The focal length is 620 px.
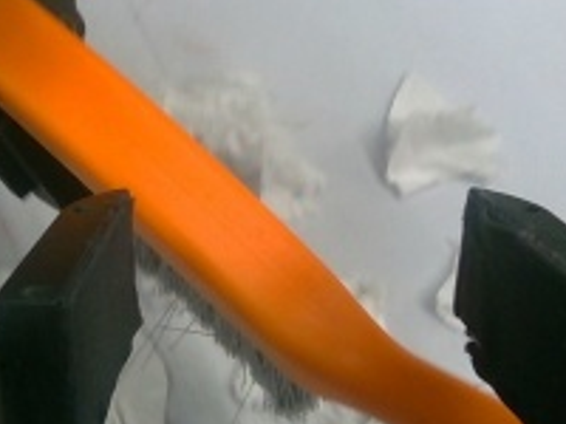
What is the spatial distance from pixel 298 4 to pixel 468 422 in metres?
0.277

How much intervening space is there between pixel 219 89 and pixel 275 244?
203 mm

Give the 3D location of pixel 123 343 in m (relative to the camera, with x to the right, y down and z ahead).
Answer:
(-0.023, 0.019, 0.086)

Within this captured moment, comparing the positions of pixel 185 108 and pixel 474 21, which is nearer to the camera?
pixel 185 108

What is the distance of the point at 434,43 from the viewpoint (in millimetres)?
339

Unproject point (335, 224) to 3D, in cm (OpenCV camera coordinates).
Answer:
(2.3, 0.6, 27.9)

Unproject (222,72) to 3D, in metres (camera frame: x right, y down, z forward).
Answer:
(-0.030, -0.069, 0.301)

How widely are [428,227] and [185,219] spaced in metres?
0.205

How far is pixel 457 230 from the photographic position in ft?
0.955

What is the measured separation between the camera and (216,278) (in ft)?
0.324

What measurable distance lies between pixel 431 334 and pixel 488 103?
0.134 m

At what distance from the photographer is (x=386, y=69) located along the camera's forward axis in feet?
1.063

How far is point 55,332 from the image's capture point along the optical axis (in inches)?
2.59

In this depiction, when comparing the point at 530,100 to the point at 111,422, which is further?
the point at 530,100

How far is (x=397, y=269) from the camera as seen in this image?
0.276 meters

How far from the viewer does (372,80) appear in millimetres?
319

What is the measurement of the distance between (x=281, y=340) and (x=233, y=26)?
0.811ft

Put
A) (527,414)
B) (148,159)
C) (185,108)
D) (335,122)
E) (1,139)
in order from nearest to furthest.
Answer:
(527,414) < (148,159) < (1,139) < (185,108) < (335,122)

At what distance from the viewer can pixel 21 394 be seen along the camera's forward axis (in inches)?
2.65

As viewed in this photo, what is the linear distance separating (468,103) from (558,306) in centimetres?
26.6

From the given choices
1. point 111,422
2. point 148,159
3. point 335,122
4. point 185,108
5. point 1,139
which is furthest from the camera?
point 335,122

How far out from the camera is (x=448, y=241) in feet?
0.943

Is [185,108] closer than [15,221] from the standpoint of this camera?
No
